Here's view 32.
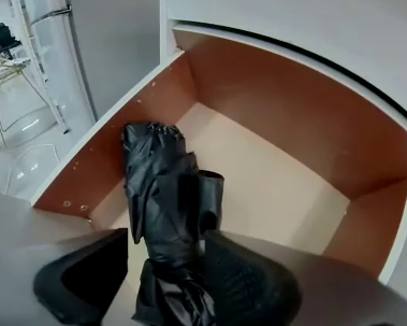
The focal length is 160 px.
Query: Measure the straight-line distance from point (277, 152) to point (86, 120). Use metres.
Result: about 0.555 m
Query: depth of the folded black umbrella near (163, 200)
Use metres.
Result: about 0.137 m
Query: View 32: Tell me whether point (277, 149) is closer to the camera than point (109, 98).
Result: yes
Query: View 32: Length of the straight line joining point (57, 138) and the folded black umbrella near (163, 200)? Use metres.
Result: about 1.110 m
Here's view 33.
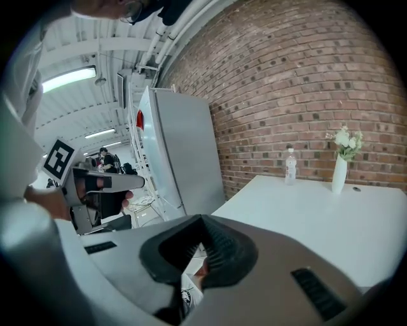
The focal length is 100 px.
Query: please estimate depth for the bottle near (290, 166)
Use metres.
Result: about 0.440 m
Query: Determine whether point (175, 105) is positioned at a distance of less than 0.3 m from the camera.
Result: no
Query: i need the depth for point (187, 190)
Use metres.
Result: about 0.678 m
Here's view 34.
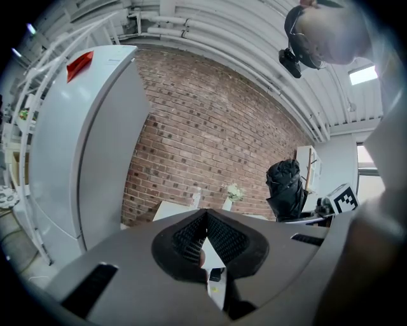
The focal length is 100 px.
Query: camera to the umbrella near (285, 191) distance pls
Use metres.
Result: about 0.165 m
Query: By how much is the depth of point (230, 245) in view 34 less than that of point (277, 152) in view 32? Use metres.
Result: 0.152 m
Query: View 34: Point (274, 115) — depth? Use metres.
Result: about 1.168 m
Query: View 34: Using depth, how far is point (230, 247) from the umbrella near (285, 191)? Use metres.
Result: about 0.181 m
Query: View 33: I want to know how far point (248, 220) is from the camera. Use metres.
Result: about 0.350 m
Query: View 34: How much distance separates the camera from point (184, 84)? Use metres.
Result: about 0.822 m
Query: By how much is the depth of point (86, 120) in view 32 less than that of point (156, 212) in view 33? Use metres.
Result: 1.133 m
